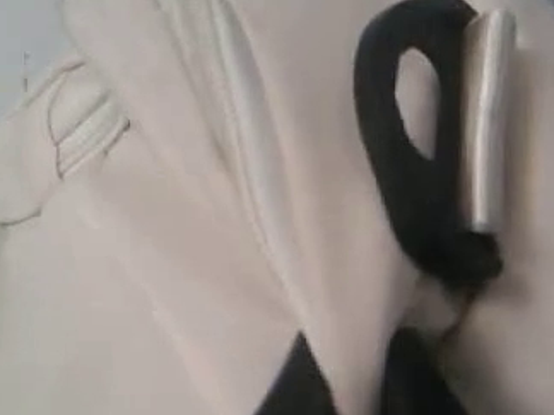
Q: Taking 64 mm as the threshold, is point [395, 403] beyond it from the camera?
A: Yep
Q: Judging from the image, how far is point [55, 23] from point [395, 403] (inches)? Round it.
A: 14 in
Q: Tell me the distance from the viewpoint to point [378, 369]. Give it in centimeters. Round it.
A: 10 cm
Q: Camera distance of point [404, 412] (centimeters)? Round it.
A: 9 cm
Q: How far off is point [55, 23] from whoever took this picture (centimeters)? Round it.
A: 41 cm
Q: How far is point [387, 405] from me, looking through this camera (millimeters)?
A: 95 mm
